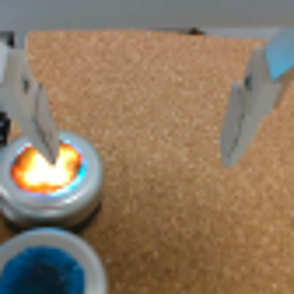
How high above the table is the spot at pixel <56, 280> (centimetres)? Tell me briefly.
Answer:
It's 4.1 centimetres up.
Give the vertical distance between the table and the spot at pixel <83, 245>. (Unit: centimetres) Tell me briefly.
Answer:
It's 3.6 centimetres up.
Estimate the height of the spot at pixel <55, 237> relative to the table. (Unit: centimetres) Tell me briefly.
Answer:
It's 3.7 centimetres up.
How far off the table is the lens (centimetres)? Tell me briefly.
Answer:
The camera is at 23.8 centimetres.
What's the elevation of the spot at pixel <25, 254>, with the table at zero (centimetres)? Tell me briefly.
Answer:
Its height is 4.2 centimetres.
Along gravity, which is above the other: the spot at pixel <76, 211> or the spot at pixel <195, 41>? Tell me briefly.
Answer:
It's the spot at pixel <76, 211>.
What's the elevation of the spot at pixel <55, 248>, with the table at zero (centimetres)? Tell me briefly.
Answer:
It's 4.2 centimetres up.
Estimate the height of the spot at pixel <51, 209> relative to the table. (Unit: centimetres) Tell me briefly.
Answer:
It's 3.6 centimetres up.
